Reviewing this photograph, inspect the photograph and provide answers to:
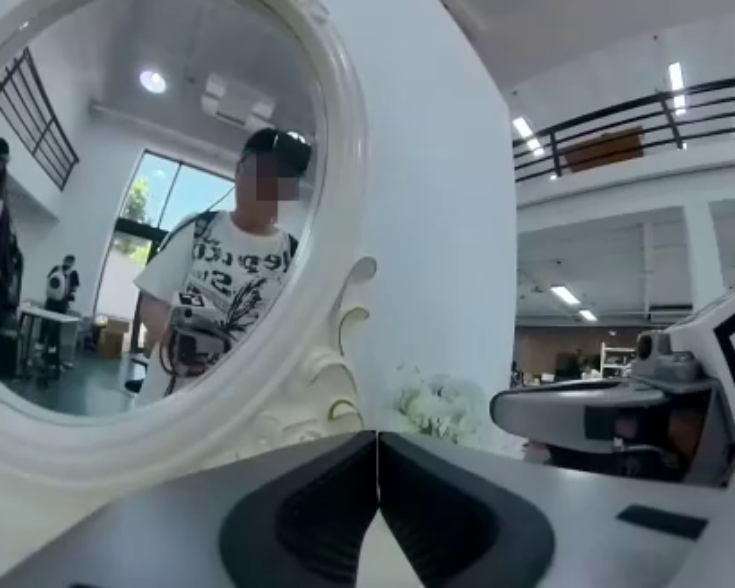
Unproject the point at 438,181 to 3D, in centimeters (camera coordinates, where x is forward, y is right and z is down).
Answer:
(50.0, 13.7, -22.1)

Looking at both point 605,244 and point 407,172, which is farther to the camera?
point 605,244

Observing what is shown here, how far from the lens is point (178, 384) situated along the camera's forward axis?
221 millimetres

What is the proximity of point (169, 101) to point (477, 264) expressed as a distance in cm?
61.6

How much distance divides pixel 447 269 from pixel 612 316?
600.3cm

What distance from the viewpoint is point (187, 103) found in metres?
0.250

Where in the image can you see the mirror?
(108, 199)

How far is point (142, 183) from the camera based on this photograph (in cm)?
22.5

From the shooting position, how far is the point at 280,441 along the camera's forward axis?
0.252m

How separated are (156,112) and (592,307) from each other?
615.9 centimetres

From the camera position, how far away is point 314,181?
12.60 inches

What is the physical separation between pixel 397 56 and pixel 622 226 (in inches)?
109.13

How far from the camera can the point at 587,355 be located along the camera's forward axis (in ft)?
14.636

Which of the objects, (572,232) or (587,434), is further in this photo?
(572,232)

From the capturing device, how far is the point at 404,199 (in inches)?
16.84

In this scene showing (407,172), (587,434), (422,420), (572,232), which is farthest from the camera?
(572,232)

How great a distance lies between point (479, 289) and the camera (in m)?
0.590

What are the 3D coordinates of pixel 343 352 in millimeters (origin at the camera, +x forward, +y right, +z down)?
(312, -29, 68)
